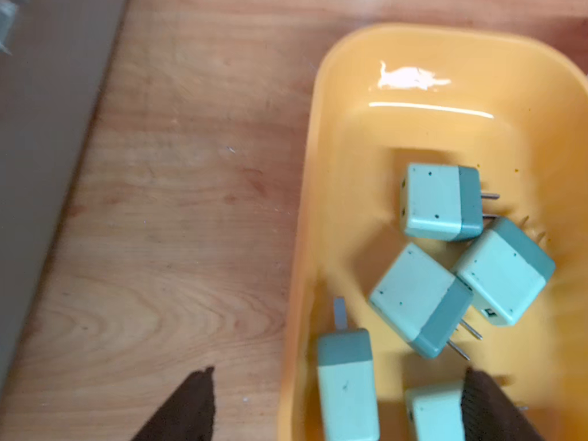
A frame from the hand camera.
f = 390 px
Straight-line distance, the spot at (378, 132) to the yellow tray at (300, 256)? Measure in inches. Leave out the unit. 5
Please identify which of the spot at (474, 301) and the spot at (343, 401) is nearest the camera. spot at (343, 401)
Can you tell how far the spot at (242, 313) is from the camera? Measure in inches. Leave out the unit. 10
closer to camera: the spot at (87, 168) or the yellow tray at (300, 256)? yellow tray at (300, 256)
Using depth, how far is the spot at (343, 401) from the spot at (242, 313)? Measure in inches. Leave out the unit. 3
